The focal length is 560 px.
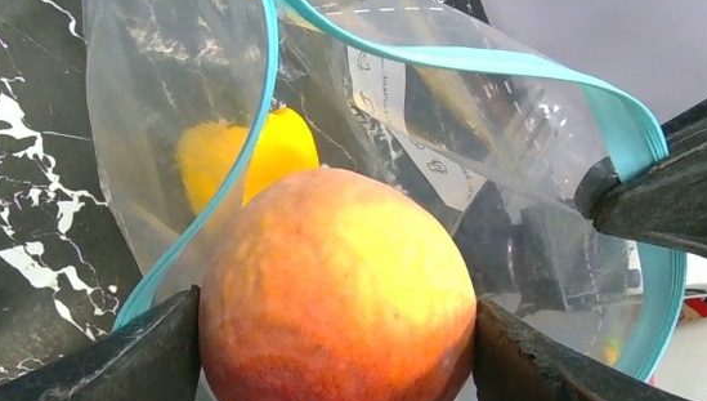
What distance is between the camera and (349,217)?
12.3 cm

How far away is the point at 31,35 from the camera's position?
0.274m

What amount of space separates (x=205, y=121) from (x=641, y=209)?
0.802 feet

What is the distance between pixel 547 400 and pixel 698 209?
7.9cm

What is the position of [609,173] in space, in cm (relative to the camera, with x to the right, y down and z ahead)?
(6.5, -0.7, 14.2)

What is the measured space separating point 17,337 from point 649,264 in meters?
0.261

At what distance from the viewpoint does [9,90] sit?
26.3 centimetres

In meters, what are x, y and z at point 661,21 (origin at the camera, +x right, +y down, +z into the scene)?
(0.316, -0.183, 0.585)

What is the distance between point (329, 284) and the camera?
114 millimetres

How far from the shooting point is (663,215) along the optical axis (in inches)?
5.47

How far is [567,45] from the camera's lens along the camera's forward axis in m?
0.648

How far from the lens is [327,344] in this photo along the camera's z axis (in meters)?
0.112

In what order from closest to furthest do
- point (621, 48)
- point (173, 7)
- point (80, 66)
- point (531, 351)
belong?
point (531, 351) < point (80, 66) < point (173, 7) < point (621, 48)

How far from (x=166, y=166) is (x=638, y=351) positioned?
24.3cm

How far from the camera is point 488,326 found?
12.5 cm

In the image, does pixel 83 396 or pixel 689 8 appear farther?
pixel 689 8

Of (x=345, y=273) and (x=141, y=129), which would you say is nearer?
(x=345, y=273)
